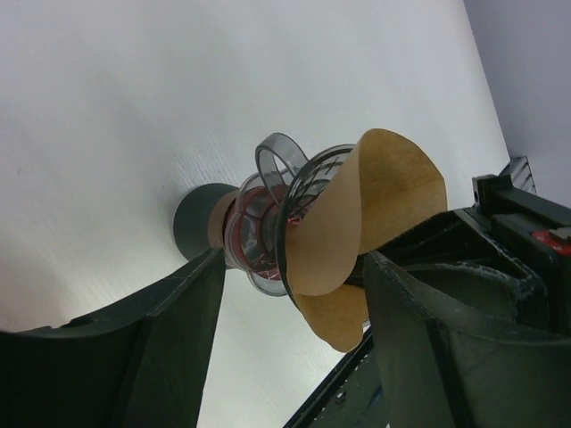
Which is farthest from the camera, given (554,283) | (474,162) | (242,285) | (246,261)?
(474,162)

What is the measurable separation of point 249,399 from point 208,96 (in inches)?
13.23

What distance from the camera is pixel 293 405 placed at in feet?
1.396

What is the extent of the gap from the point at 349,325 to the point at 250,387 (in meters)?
0.278

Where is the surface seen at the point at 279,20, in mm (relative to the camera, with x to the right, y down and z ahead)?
(-12, -231, 411)

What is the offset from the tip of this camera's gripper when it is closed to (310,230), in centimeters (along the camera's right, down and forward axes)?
(1.0, -1.1, 3.4)

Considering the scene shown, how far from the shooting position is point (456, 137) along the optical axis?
0.619 metres

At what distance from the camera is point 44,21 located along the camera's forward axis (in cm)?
28.3

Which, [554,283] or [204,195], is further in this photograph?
[204,195]

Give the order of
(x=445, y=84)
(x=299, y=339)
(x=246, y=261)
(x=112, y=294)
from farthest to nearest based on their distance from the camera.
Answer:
(x=445, y=84)
(x=299, y=339)
(x=112, y=294)
(x=246, y=261)

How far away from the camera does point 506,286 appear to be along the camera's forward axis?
0.379 feet

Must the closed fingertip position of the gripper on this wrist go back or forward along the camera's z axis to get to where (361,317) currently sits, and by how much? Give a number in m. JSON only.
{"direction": "forward", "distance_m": 0.019}

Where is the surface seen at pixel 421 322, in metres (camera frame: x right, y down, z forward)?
(0.031, 0.025, 0.081)

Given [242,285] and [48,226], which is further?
[242,285]

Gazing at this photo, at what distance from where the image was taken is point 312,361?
0.442m

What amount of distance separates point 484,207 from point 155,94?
11.75 inches

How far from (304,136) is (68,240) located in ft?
0.903

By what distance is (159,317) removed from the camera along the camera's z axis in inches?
3.19

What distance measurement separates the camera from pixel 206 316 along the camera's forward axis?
12.3 cm

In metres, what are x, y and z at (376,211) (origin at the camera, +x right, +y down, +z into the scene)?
(0.051, -0.002, 0.208)

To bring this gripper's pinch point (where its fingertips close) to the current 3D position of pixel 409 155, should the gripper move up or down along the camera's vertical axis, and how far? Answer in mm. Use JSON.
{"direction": "up", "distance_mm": 54}

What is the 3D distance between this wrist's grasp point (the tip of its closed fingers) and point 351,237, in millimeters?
33

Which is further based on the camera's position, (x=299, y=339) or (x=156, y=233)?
(x=299, y=339)

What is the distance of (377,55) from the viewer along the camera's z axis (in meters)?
0.505

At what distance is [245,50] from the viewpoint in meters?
0.386

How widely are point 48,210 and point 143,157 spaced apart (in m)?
0.090

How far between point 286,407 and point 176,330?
1.270 ft
